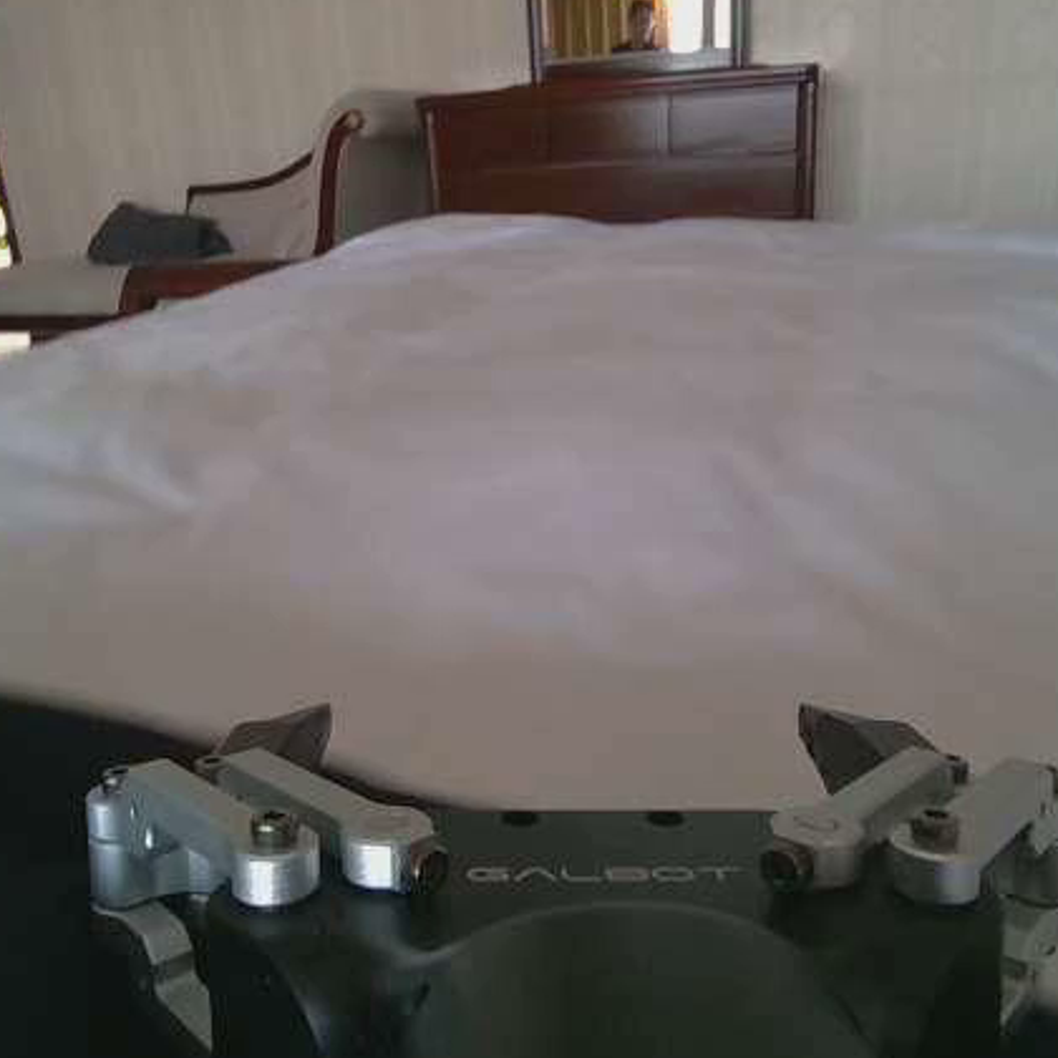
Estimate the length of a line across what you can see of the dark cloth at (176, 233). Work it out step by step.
Real size ≈ 42.7 cm
Opposite edges: (96, 233), (220, 233)
Size in pixels = 220 - 96 = 124 px
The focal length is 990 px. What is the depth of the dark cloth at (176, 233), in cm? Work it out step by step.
Distance from the camera = focal length · real size / size in pixels = 990 · 42.7 / 124 = 340.9 cm
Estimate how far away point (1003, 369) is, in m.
0.526
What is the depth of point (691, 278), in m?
0.864
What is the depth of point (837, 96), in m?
3.017
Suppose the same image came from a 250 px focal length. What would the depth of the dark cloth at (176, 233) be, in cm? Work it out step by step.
Distance from the camera = focal length · real size / size in pixels = 250 · 42.7 / 124 = 86.1 cm
